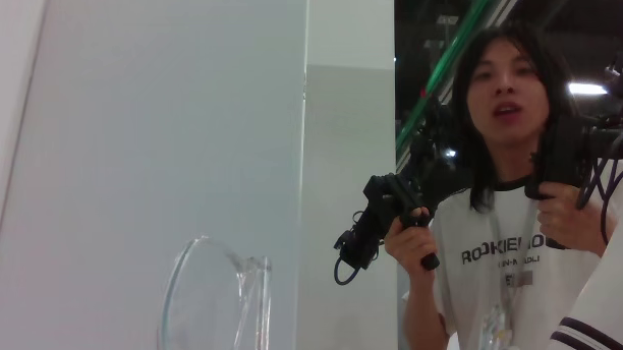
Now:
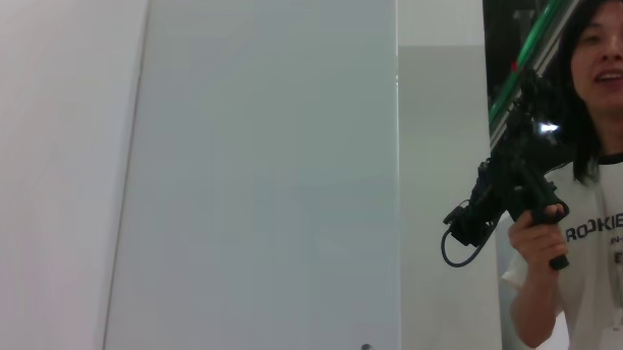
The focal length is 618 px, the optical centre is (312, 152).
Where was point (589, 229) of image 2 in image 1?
[483, 252]
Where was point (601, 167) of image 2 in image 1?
[495, 193]
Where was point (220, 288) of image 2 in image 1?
[108, 305]
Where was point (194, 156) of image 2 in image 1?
[89, 163]
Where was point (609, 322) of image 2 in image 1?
[498, 343]
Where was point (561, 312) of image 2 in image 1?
[454, 333]
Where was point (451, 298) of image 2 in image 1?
[352, 317]
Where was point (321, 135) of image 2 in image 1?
[226, 148]
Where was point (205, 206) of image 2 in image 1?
[96, 217]
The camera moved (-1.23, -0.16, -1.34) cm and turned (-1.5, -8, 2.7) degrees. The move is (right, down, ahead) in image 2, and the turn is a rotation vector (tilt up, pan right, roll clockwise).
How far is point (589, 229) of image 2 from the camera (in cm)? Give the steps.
Same point in image 1: (483, 252)
Lens distortion: small
Corrected for the turn = (483, 252) rotated by (1.5, 8, -2.7) degrees = (584, 229)
Shift in x = 584 - 589 = -5 px, too small to triangulate
Estimated depth ≈ 100.3 cm
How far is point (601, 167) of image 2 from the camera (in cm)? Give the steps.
Same point in image 1: (495, 193)
Lens distortion: small
Corrected for the turn = (495, 193) rotated by (1.5, 8, -2.7) degrees = (595, 167)
Shift in x = 595 - 601 = -6 px, too small to triangulate
Estimated depth ≈ 101.1 cm
